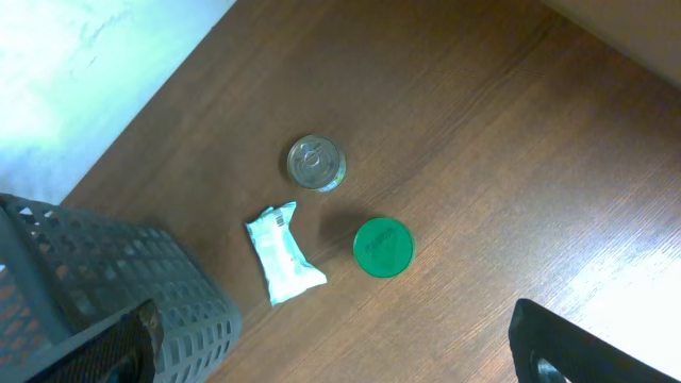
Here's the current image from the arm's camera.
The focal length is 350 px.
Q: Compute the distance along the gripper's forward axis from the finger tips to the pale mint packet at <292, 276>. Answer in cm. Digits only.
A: 29.3
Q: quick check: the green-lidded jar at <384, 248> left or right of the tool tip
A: right
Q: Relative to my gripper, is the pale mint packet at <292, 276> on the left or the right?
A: left
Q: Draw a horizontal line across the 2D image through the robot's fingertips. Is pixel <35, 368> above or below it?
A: below
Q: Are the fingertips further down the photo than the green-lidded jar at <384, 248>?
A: yes
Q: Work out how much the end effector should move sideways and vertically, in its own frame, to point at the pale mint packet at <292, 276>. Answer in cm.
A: 6.1 to the left, 21.8 down
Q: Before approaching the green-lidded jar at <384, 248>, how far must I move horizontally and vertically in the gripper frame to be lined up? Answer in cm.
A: 5.0 to the right, 14.2 down
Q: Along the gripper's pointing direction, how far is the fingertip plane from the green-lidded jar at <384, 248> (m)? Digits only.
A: 0.244
